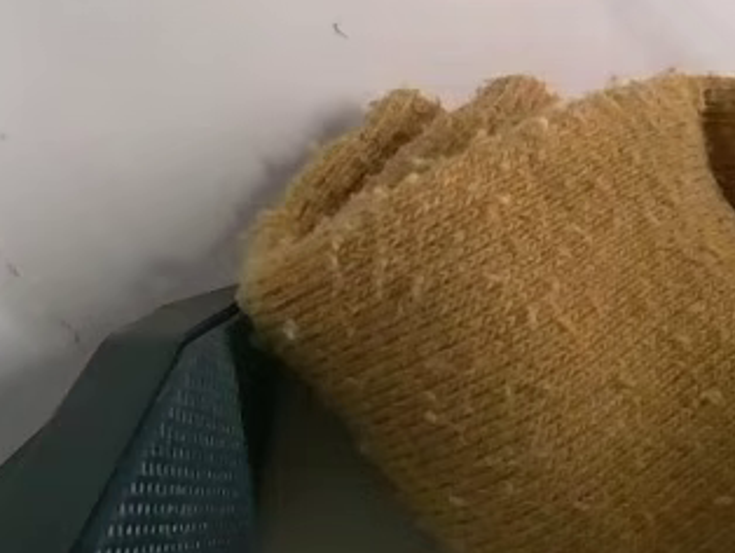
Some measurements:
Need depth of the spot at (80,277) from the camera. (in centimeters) About 9.0 cm
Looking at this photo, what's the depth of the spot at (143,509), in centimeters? About 6.8 cm
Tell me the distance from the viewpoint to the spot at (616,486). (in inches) About 3.2 in
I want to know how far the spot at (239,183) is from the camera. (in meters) About 0.099 m
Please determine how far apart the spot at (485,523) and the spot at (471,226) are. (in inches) About 1.0 in
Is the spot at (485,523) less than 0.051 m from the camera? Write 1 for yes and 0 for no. 0
